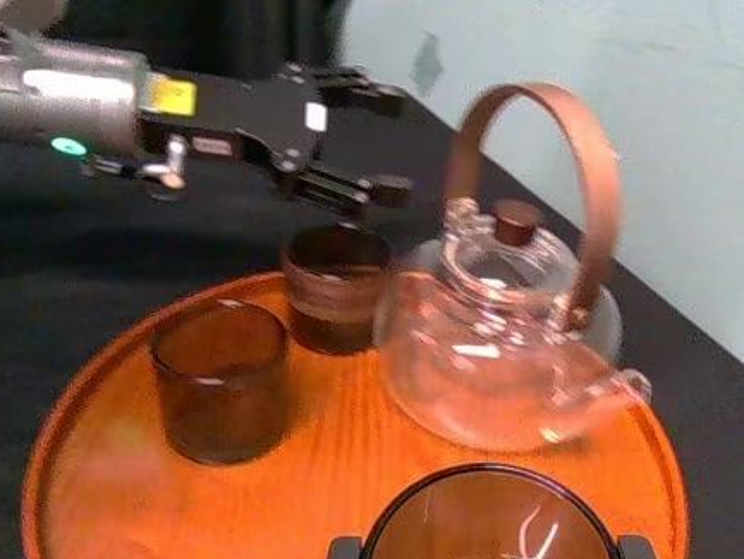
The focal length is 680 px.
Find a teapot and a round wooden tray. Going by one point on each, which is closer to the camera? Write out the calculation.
Teapot: at (499, 327), depth ~ 34.5 cm
Round wooden tray: at (155, 551), depth ~ 30.3 cm
Depths: 30.3 < 34.5
Closer: round wooden tray
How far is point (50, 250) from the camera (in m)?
0.48
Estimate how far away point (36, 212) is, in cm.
52.0
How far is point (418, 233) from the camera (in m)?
0.58
